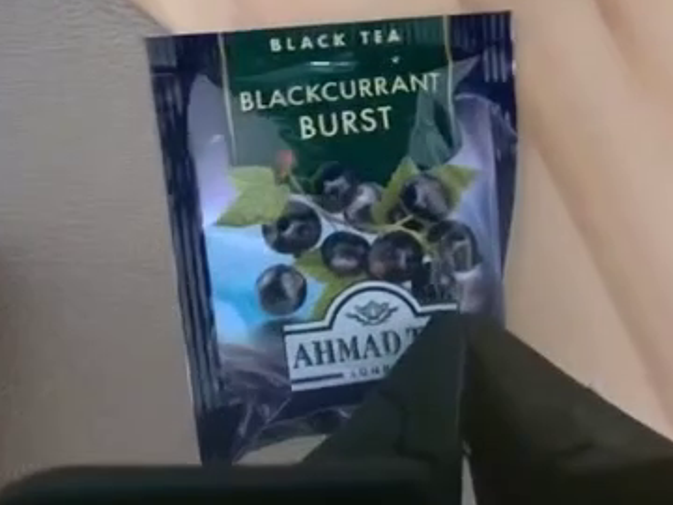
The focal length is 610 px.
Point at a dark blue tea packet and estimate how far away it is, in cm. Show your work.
Location: (339, 122)
Edge pixels: (176, 249), (508, 224)
Span in the image = √((508 - 176)² + (249 - 224)²) = 333 px
Real span ≈ 5.3 cm
Depth = focal length · real span / span in the image = 610 · 5.3 / 333 = 9.7 cm
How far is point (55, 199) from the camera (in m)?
0.11
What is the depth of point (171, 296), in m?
0.10
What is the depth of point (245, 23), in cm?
9.8
